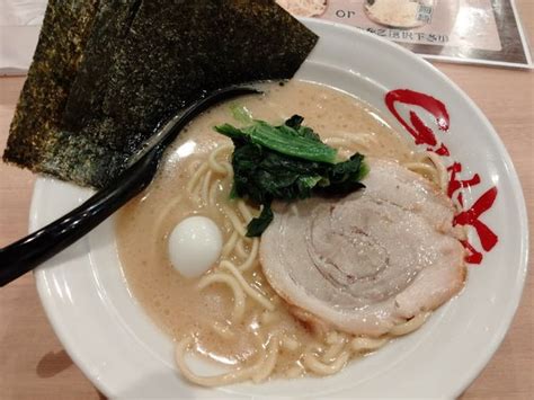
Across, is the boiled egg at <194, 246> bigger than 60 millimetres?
nope
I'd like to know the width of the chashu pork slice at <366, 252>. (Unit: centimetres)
That'd be about 9.3 centimetres.
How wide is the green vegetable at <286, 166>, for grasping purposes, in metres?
The green vegetable at <286, 166>: about 0.063 metres.
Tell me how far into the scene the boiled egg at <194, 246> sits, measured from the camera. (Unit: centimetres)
I'd estimate 35.9 centimetres.
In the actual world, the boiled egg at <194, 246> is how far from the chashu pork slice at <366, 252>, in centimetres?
~8.0 centimetres
